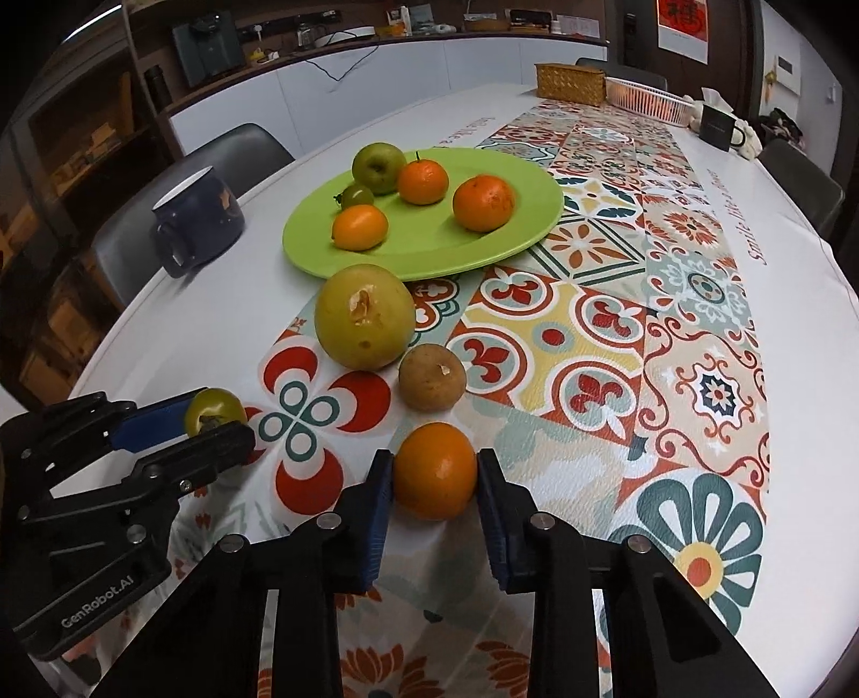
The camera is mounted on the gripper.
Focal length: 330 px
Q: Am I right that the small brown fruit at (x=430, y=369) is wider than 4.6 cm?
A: Nope.
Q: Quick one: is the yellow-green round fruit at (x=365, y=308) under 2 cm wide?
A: Nope.
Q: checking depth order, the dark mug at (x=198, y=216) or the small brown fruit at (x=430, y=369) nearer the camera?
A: The small brown fruit.
